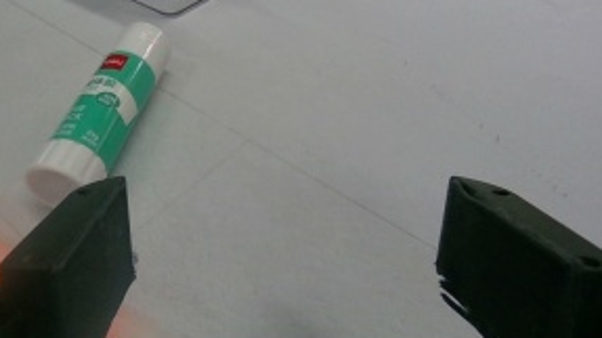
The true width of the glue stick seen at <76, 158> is 22 mm.
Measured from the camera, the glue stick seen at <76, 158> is 158 mm away.
